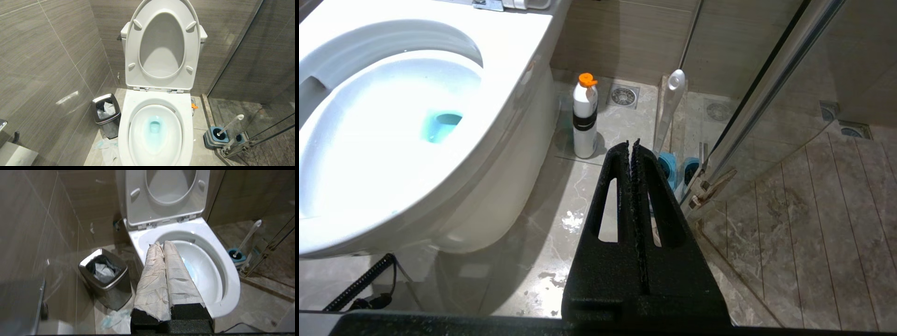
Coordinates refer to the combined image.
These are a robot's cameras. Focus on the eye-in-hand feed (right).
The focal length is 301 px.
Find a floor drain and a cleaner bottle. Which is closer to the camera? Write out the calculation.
Floor drain: pixel (622, 96), depth ≈ 101.3 cm
Cleaner bottle: pixel (585, 122), depth ≈ 73.5 cm
Comparison: 73.5 < 101.3
Closer to the camera: cleaner bottle
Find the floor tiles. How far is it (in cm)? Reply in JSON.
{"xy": [560, 196], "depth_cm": 80.5}
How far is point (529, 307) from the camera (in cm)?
66.3
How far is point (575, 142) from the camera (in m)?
0.824
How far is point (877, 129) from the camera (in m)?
0.979
